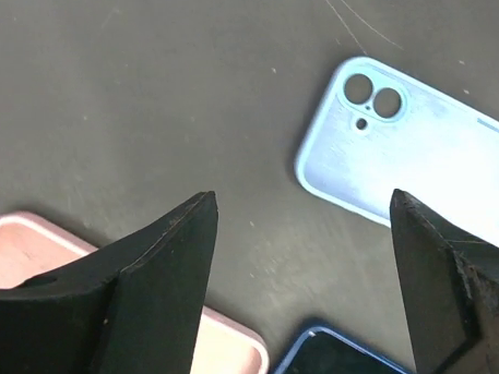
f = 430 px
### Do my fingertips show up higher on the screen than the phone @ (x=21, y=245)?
Yes.

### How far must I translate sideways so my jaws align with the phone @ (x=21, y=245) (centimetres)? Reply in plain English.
Centering the tool tip on the phone @ (x=21, y=245) calls for a sideways translation of 14 centimeters left.

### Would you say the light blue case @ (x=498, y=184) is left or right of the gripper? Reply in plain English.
With respect to the fingers, the light blue case @ (x=498, y=184) is located on the right.

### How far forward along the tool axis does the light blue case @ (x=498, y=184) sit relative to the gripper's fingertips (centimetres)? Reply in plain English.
The approach-axis offset between the TCP and the light blue case @ (x=498, y=184) is 6 centimeters.

